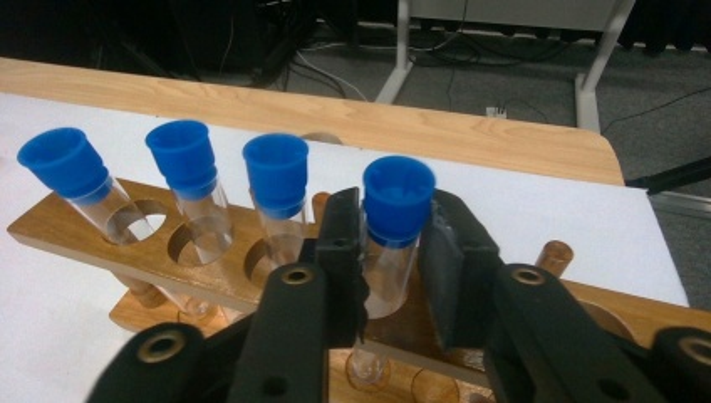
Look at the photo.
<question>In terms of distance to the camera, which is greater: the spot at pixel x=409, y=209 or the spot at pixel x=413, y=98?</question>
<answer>the spot at pixel x=413, y=98</answer>
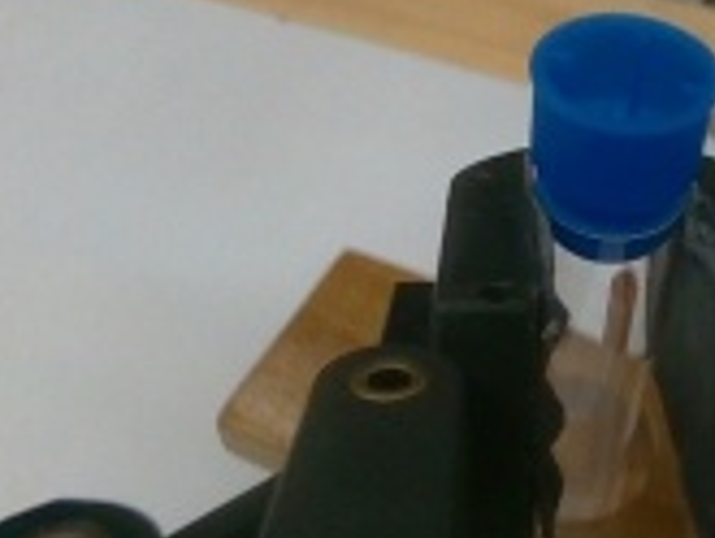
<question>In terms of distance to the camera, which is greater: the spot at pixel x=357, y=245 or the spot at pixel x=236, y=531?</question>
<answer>the spot at pixel x=357, y=245</answer>
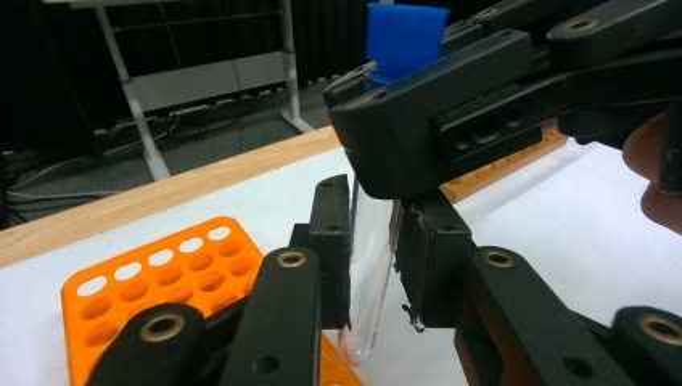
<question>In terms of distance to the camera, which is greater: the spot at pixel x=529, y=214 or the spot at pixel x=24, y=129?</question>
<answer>the spot at pixel x=24, y=129</answer>
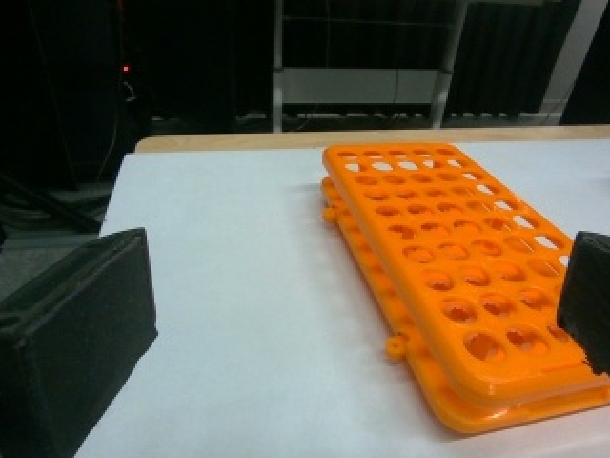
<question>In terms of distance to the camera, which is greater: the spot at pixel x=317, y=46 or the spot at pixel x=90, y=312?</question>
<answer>the spot at pixel x=317, y=46</answer>
